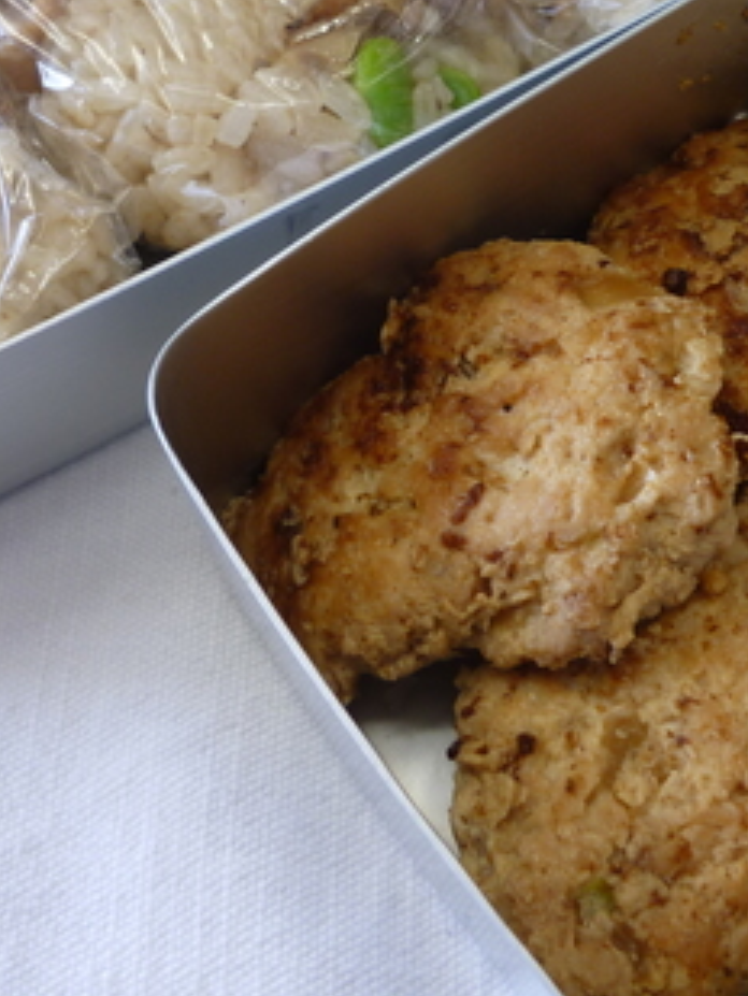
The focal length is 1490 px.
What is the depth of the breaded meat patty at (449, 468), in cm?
18.6
